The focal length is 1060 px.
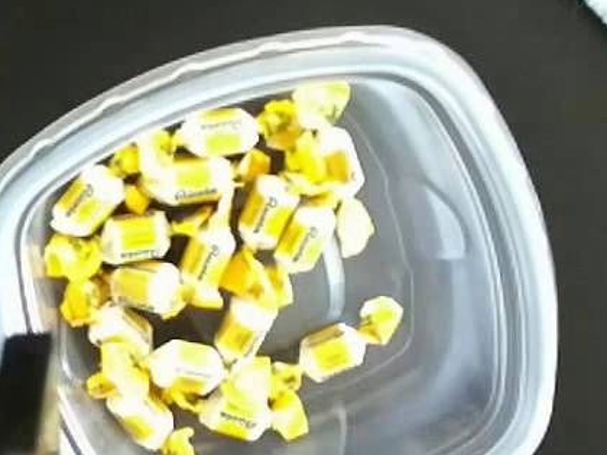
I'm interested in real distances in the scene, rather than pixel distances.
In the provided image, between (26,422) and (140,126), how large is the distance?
19.5 centimetres

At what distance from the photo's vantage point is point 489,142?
34.7 centimetres

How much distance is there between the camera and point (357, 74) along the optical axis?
1.087 ft

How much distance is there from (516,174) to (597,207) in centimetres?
6.3

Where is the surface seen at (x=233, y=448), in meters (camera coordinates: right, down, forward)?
(-0.027, 0.084, 0.397)

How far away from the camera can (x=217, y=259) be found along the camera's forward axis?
0.362 m

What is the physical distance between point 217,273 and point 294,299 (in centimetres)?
3.9

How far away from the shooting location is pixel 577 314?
0.415 metres

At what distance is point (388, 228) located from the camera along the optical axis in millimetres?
390

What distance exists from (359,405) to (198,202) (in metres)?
0.105

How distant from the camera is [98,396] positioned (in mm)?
372

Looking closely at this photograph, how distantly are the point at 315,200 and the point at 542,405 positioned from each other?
104 millimetres

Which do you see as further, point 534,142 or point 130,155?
point 534,142

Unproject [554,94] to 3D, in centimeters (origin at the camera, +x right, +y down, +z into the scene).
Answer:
(8.5, -4.6, 38.7)

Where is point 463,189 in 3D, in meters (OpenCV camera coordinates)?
(0.053, -0.012, 0.375)

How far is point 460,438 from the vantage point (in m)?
0.387

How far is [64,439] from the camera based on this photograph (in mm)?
349

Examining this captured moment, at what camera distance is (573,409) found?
428 mm

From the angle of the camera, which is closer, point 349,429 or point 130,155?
point 130,155

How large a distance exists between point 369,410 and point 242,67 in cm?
15.3
